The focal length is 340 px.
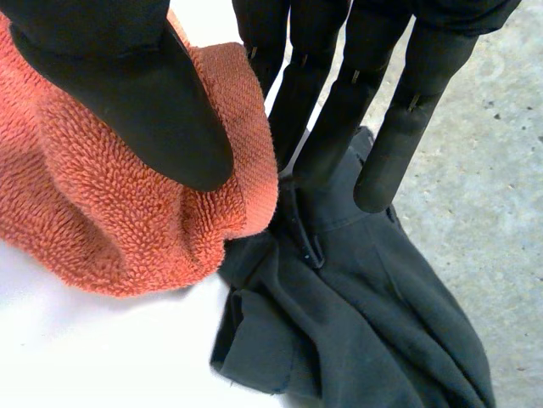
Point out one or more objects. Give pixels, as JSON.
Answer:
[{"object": "dark grey garment", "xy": [356, 315]}]

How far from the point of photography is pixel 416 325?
0.190 meters

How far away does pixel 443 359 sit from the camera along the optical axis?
0.595 ft

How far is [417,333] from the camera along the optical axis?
0.606 ft

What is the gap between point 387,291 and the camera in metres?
0.196

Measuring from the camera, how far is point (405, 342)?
18.4 centimetres

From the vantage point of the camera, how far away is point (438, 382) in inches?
7.15
